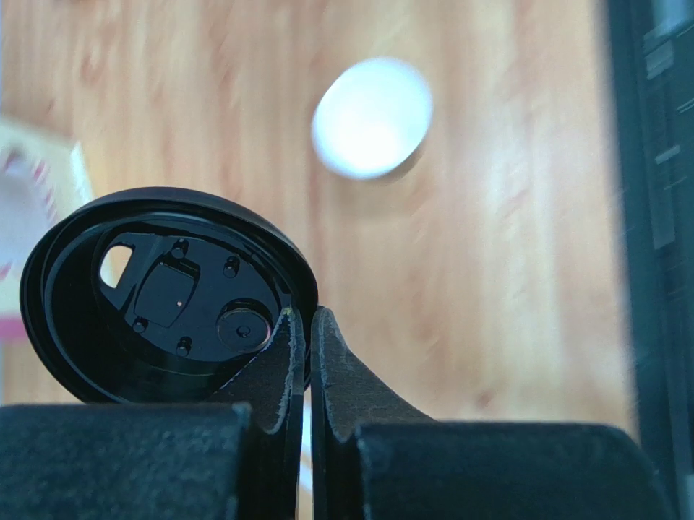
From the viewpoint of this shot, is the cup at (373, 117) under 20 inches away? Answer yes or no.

Yes

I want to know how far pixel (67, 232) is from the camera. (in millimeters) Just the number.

130

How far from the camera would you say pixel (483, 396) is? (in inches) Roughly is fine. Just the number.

17

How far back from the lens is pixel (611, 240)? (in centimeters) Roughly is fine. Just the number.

42

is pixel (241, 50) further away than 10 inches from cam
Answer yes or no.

Yes

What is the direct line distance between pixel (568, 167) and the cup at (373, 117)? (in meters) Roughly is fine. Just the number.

0.19

